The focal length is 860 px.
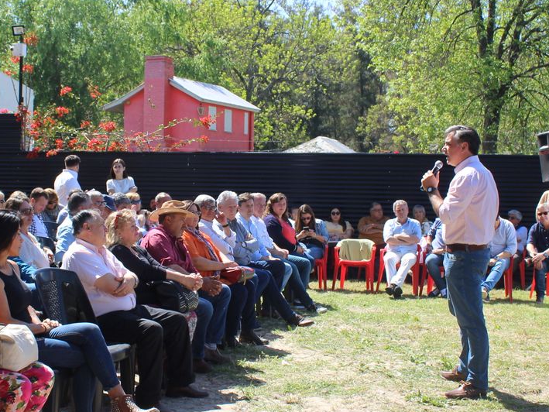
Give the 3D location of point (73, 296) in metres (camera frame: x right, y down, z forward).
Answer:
(-1.28, 0.58, 5.39)

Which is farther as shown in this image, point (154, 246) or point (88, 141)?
point (88, 141)

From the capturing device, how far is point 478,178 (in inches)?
236

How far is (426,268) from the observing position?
1222 cm

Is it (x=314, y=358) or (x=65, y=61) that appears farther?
(x=65, y=61)

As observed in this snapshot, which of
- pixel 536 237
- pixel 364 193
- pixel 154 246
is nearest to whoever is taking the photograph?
pixel 154 246

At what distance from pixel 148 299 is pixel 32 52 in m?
29.6

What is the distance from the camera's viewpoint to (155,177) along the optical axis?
1490cm

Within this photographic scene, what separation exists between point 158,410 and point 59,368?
0.85 m

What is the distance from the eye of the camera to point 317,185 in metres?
14.5

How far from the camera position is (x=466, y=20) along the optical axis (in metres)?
24.5

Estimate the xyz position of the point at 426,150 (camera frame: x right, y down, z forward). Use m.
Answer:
(5.51, -2.04, 32.21)

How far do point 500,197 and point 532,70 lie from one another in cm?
1135

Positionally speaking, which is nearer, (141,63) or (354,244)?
(354,244)

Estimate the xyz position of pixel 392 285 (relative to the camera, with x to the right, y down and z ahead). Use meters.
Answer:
(1.57, 1.06, 11.77)

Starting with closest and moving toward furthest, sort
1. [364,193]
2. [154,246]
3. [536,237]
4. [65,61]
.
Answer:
[154,246], [536,237], [364,193], [65,61]

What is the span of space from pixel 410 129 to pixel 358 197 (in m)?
14.7

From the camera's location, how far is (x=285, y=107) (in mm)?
43211

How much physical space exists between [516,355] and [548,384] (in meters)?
1.06

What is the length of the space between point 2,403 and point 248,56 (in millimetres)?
40225

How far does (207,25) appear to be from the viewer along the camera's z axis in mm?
42535

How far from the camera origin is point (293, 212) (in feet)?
45.7

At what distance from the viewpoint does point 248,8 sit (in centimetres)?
4282
